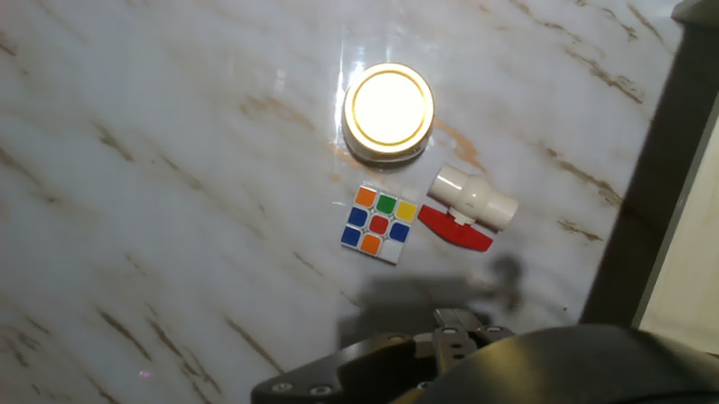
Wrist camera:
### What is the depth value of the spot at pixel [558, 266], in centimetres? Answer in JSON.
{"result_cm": 48.9}

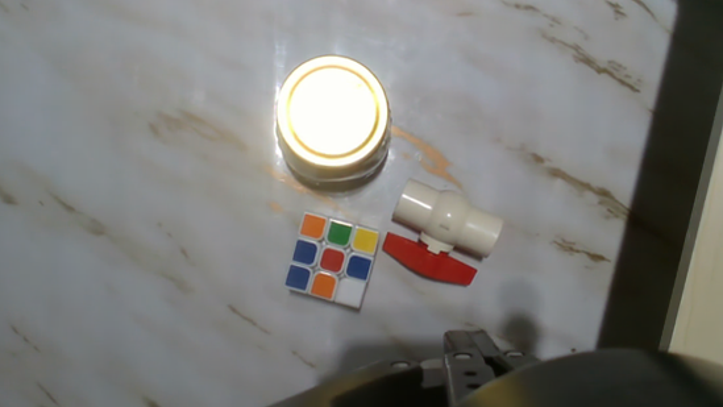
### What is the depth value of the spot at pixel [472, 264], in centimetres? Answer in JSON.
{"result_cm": 46.1}

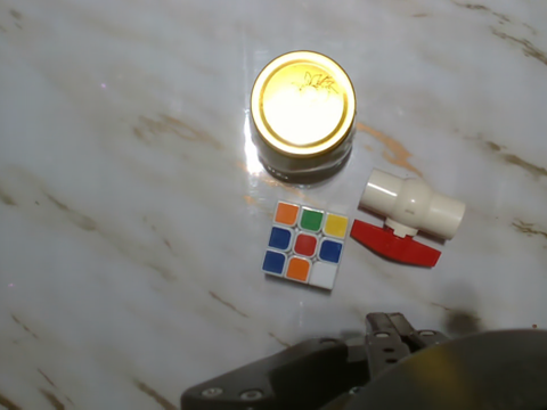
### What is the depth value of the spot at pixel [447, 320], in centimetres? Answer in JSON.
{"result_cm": 41.6}

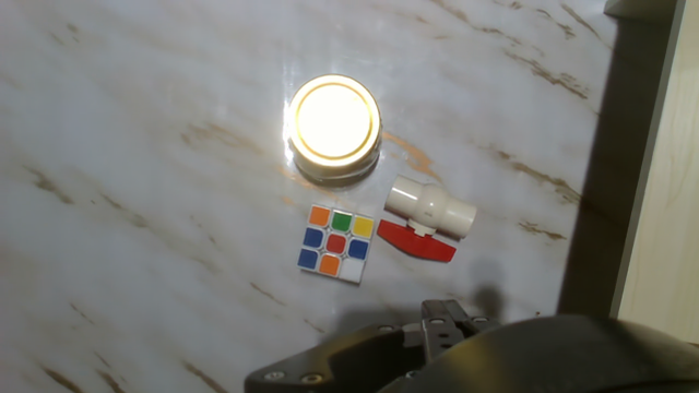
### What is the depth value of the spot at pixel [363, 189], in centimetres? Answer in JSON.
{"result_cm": 46.0}

